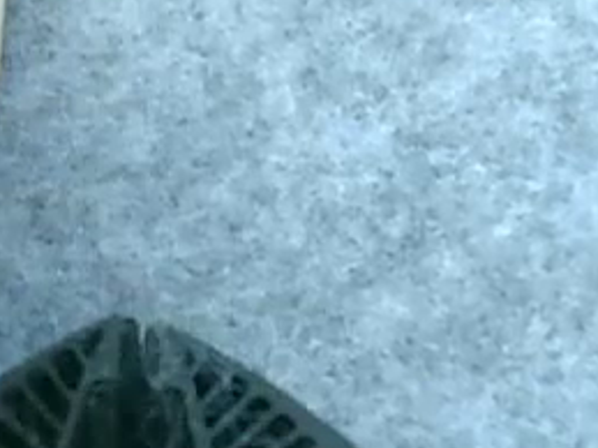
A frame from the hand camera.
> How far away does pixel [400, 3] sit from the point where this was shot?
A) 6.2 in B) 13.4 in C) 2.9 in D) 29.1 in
A)
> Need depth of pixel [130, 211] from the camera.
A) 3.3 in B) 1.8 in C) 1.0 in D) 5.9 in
D)
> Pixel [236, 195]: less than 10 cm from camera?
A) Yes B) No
B)
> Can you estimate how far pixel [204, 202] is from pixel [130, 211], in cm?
1.1 cm
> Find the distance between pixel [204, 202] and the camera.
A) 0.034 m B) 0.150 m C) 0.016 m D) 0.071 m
B)
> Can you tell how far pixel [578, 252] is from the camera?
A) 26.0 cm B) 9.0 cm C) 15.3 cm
C)
